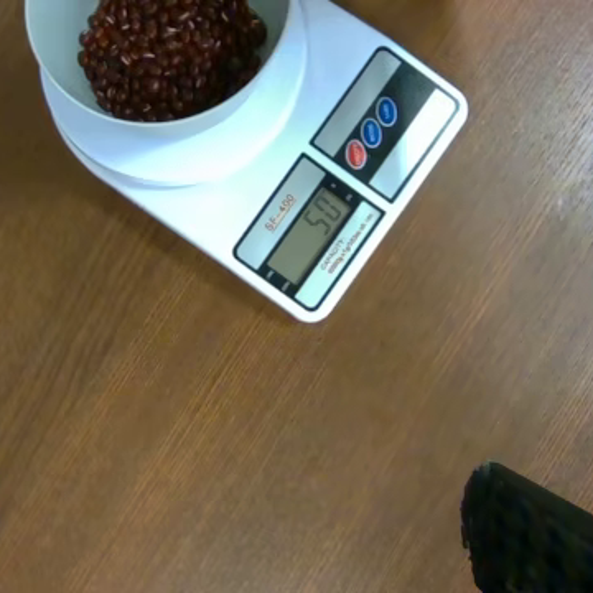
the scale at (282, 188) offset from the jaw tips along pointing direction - 22 cm
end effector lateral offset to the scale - right: 3 cm
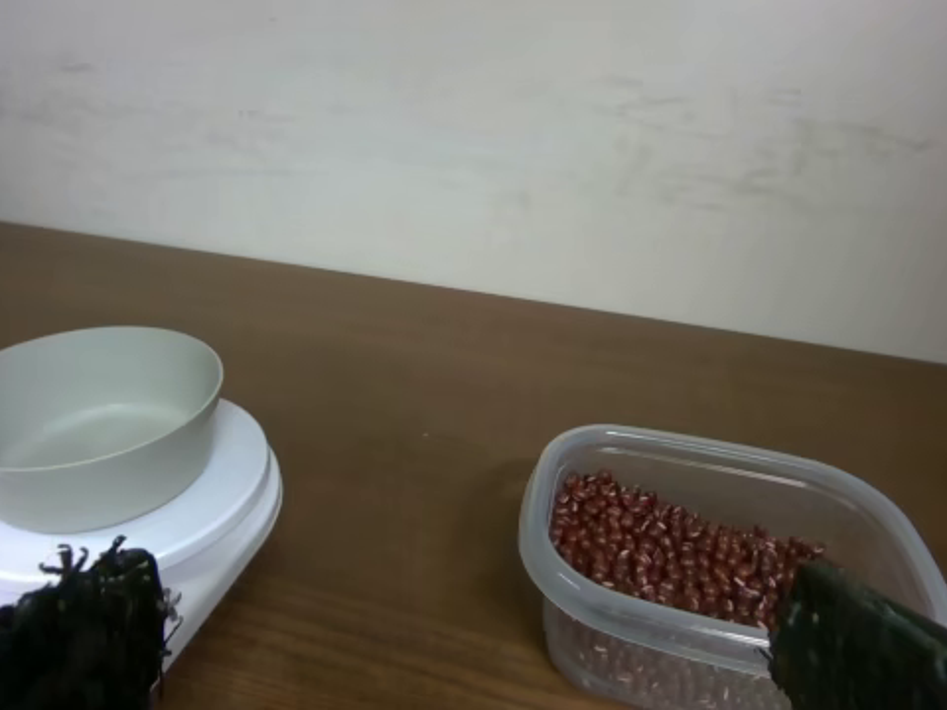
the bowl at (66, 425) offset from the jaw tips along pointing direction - 21 cm
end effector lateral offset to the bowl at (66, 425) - left: 22 cm
